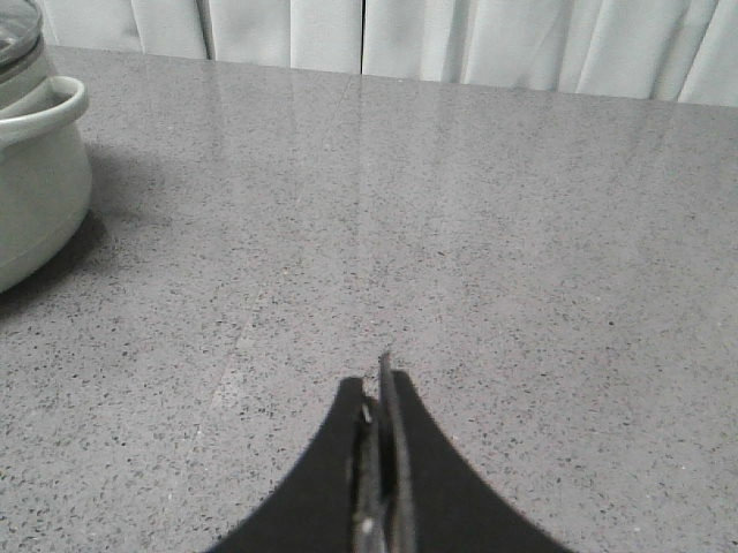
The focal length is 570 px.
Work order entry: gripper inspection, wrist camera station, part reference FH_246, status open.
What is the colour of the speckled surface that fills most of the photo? The speckled surface is grey.
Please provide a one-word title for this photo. Countertop
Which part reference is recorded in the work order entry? The part reference recorded in the work order entry is FH_246.
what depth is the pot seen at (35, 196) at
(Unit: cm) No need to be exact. 34 centimeters.
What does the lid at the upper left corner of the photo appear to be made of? The lid appears to be made of glass.
